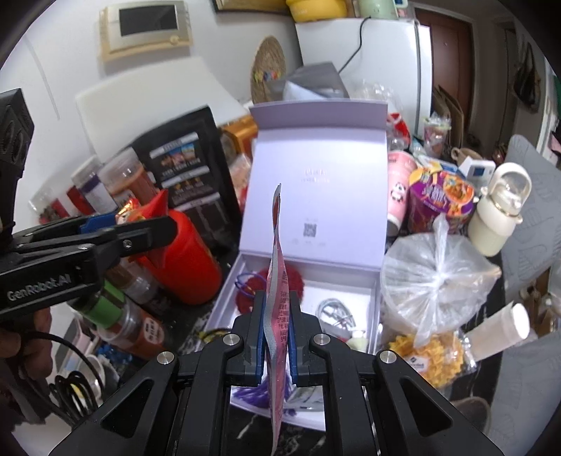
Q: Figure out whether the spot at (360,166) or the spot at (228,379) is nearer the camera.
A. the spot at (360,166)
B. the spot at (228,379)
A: B
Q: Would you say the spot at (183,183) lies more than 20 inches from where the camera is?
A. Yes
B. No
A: B
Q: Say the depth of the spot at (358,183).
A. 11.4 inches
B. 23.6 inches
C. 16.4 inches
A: A
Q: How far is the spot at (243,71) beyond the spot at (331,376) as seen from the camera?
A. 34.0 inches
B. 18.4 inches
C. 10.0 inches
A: B
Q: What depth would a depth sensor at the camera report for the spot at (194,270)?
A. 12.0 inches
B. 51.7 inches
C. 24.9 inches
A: A
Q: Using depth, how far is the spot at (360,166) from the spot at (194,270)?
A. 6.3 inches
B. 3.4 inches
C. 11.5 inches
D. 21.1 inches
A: C
